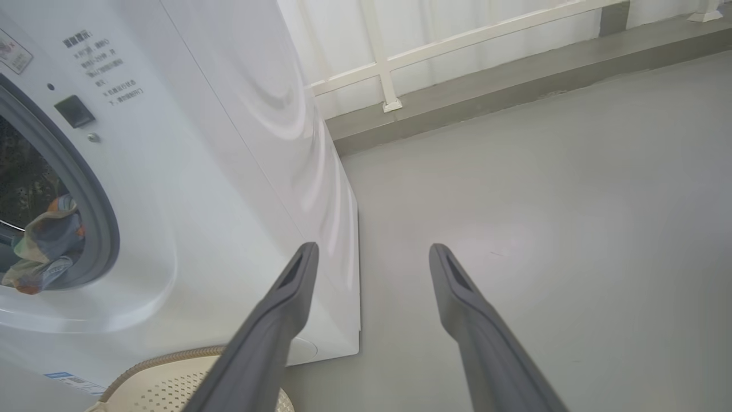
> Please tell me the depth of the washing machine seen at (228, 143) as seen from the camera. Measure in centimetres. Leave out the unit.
24.5
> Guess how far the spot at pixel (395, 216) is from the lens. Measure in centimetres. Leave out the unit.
74.3
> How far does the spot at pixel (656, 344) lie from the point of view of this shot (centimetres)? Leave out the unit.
36.6
